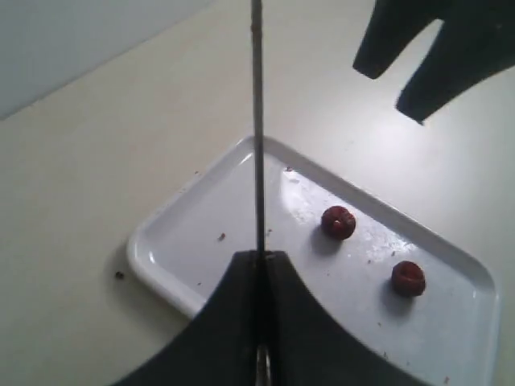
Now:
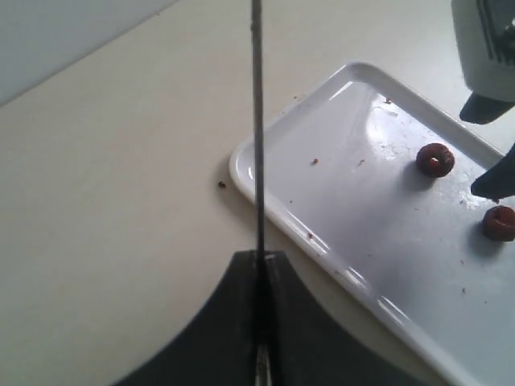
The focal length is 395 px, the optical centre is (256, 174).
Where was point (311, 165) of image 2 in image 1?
[218, 240]
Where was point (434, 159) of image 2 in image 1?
[337, 222]
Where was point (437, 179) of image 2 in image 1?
[343, 241]
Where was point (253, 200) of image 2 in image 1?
[155, 289]
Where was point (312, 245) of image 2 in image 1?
hidden
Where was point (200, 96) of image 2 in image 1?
[92, 178]
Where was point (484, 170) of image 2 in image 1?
[384, 227]
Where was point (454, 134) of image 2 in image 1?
[351, 196]
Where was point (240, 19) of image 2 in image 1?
[134, 100]
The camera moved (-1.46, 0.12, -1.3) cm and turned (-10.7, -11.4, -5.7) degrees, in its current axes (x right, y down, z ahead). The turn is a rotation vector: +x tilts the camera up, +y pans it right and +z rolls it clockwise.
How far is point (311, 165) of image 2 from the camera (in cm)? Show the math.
Same point in image 1: (218, 240)
Lens distortion: small
With the camera's turn undone = (218, 240) rotated by (10.7, 11.4, 5.7) degrees = (294, 165)
Shift in x = 294 - 311 = -17 px
Pixels from centre = 294 - 256 = 38 px
Depth = (focal length * move right - pixels from centre * move ahead) / shift = (395 * (-1.46) - 38 * (-1.3)) / (-17) = (-576.7 - (-49.4)) / (-17) = -527.3 / (-17) = 31.0 cm
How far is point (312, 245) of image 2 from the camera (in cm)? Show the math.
Same point in image 1: hidden, so can't triangulate
Depth by eye ≈ 28.0 cm
